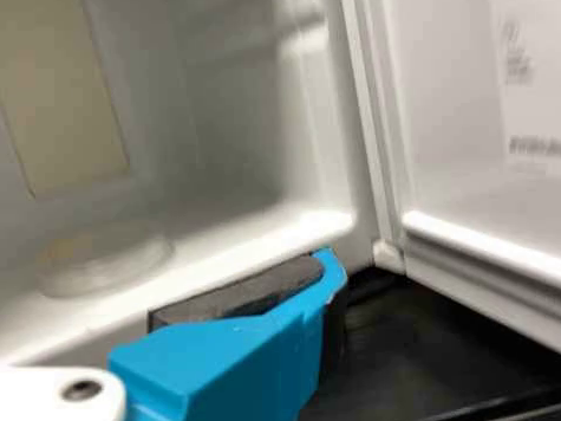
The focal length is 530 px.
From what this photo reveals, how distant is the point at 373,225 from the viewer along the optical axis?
0.375 meters

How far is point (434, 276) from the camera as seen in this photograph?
328 mm

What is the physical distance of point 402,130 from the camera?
1.031 feet

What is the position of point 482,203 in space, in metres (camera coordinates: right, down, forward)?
(0.100, -0.003, 0.268)

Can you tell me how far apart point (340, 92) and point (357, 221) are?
0.088 m

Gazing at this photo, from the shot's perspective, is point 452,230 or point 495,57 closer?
point 495,57

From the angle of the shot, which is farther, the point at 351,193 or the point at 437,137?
the point at 351,193

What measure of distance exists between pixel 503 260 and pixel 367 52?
143 millimetres

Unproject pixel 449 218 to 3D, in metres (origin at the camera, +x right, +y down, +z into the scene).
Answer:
(0.093, 0.004, 0.299)

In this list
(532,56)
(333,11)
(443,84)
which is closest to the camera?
(532,56)

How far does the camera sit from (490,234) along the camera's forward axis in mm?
270

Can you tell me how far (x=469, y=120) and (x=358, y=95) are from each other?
0.098 meters

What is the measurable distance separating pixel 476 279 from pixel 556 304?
55 millimetres

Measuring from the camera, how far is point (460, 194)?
28.3cm

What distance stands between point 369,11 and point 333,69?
0.049m

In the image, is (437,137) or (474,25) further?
(437,137)

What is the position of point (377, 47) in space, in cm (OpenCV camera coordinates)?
(5.6, -9.4, 31.0)

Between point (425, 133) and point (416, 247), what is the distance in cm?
7.9

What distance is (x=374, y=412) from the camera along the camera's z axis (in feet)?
1.092

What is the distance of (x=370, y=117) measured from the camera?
1.122 feet

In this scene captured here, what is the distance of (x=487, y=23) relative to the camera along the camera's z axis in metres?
0.230

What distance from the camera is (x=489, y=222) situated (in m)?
0.268

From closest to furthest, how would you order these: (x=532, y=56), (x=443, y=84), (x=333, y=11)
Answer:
(x=532, y=56)
(x=443, y=84)
(x=333, y=11)
